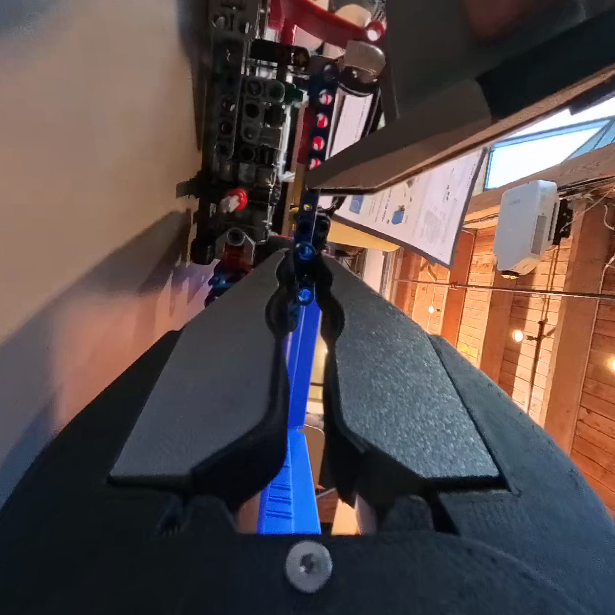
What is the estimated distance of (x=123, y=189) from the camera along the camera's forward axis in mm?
85

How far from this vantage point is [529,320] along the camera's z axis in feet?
14.220

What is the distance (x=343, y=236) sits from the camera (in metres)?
0.643

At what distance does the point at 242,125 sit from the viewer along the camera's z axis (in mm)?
145

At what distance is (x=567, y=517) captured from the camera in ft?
0.198

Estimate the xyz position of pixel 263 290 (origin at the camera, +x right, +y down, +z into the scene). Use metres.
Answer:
(-0.012, -0.005, 0.110)

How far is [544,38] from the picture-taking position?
0.117 metres

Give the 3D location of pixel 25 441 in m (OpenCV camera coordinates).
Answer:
(-0.045, 0.021, 0.064)

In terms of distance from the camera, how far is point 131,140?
85 millimetres

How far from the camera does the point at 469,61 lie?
0.122m

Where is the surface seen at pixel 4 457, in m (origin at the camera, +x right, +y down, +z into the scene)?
(-0.045, 0.022, 0.060)

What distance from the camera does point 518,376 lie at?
14.499 feet
